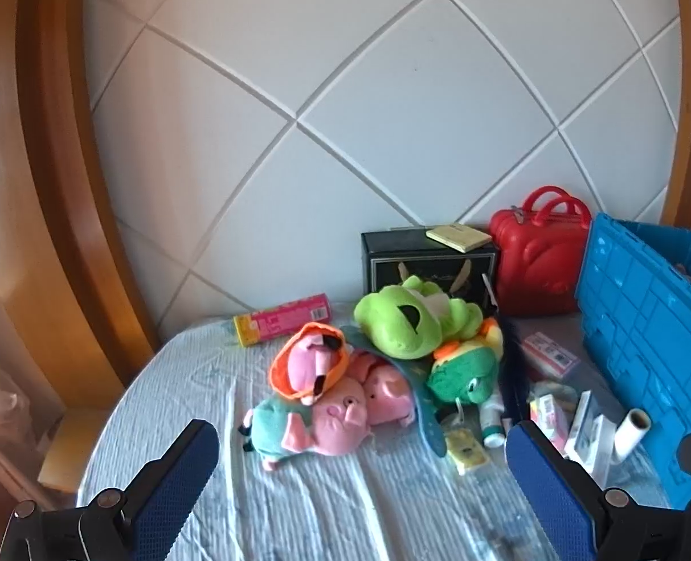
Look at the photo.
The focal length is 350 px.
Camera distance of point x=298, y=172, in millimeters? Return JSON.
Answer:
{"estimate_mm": 714}
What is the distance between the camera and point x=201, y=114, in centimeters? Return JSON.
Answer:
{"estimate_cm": 62.6}
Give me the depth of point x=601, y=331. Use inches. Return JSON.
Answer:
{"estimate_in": 20.7}
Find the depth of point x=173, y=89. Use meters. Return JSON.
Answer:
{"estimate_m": 0.589}
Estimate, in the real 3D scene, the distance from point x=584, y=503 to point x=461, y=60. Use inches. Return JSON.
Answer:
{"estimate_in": 30.5}
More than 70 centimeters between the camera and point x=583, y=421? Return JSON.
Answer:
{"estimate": false}
